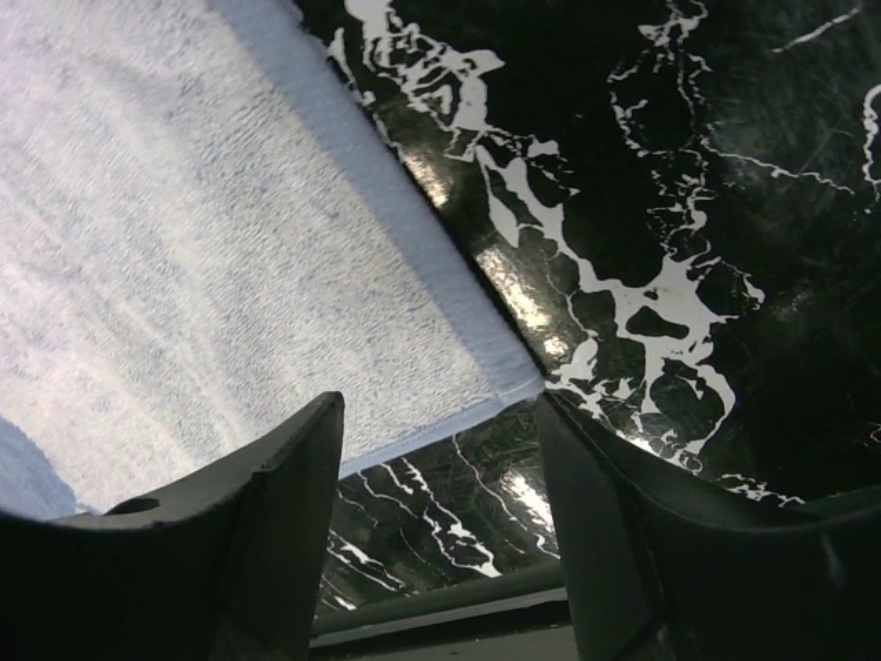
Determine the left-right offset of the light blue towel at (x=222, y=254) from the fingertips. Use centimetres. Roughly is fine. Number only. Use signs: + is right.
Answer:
-8
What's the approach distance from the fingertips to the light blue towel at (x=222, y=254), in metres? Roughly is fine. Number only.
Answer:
0.06
